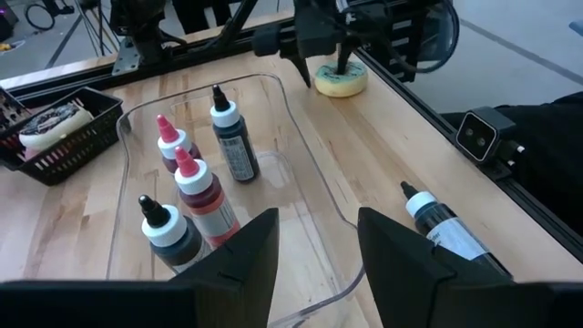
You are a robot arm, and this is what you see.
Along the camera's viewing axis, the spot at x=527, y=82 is 172.4 cm out.
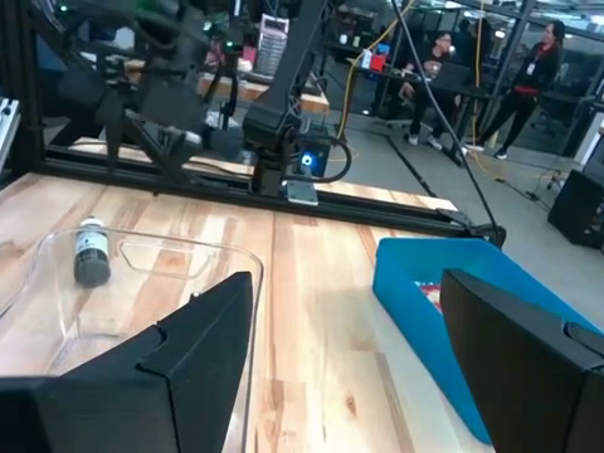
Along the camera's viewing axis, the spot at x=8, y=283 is 41.3 cm out.
